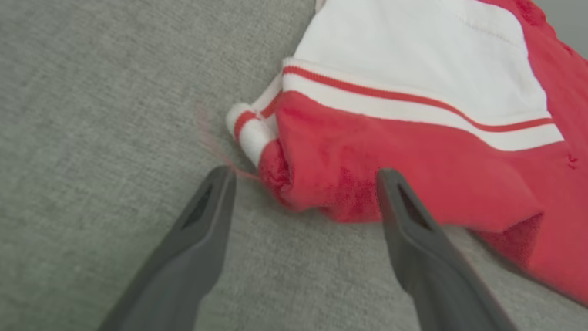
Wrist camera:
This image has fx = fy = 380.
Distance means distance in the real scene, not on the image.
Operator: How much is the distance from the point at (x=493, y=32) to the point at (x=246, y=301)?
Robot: 19.2 centimetres
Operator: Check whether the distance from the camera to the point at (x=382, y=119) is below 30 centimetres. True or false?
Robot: true
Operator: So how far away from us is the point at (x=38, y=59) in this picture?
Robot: 11.2 centimetres
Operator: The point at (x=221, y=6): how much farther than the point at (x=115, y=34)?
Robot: 2.3 centimetres
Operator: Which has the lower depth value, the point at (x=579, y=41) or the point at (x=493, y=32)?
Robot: the point at (x=493, y=32)
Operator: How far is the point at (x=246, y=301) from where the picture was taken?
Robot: 11.0 centimetres
